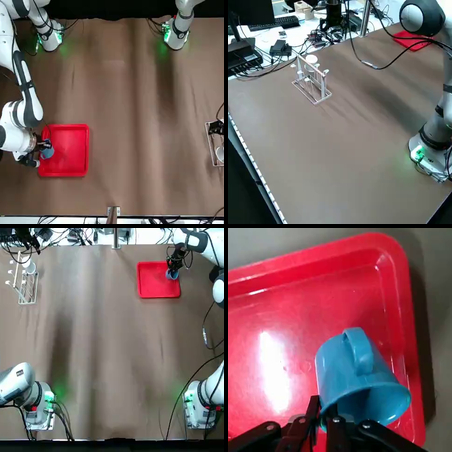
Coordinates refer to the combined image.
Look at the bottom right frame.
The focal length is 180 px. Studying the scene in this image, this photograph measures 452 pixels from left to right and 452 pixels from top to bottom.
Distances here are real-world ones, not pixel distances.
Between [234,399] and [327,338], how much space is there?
0.587ft

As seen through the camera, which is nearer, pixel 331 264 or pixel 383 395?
pixel 383 395

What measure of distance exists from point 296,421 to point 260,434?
0.068 feet

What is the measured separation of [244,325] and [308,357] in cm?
9.8

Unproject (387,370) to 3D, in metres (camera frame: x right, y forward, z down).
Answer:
(0.036, 0.135, 0.023)

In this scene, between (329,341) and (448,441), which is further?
(448,441)

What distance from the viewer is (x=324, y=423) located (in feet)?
0.419

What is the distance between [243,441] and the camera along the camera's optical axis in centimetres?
8.9

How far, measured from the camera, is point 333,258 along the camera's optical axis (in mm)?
184

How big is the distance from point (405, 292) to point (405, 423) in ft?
0.538

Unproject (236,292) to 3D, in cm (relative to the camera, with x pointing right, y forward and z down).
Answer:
(-12.8, 22.1, -6.0)

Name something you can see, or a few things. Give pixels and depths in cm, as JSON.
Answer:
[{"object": "blue cup", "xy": [359, 372], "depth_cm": 12.4}]

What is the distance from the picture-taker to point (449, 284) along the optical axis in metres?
0.201

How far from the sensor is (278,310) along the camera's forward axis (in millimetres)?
229

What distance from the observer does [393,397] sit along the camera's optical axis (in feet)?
0.512

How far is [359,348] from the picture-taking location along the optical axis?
123mm

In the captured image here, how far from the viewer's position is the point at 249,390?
26.6cm

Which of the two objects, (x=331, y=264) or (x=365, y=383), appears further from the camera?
(x=331, y=264)
